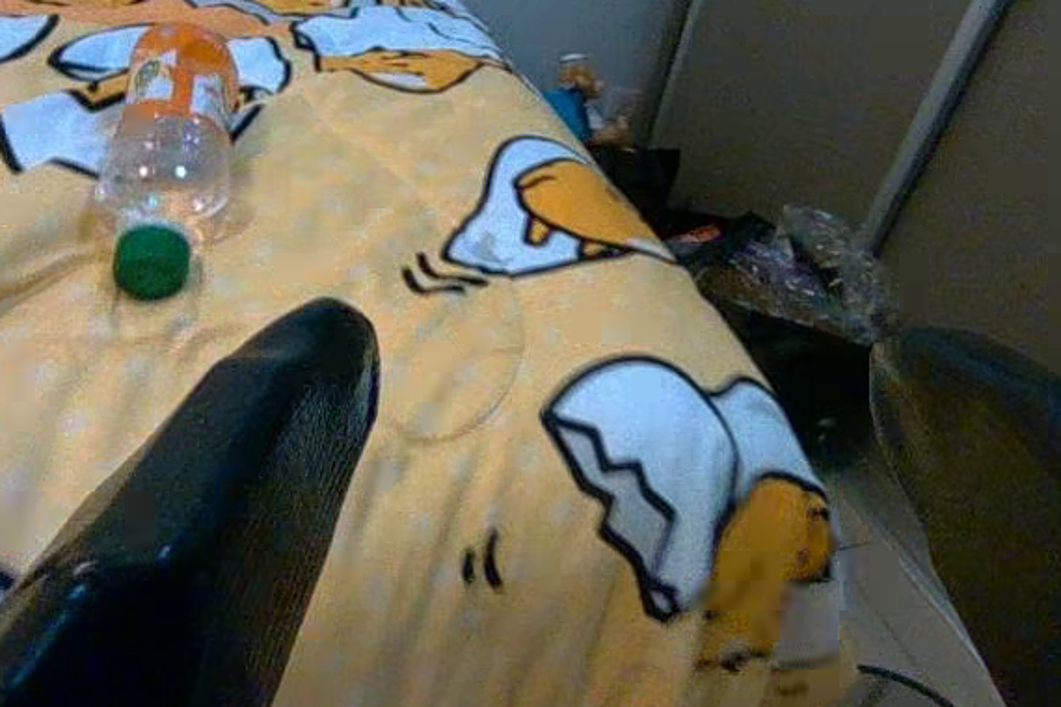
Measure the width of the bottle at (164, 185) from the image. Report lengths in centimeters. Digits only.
5.6
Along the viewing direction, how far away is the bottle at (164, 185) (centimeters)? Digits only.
34.5
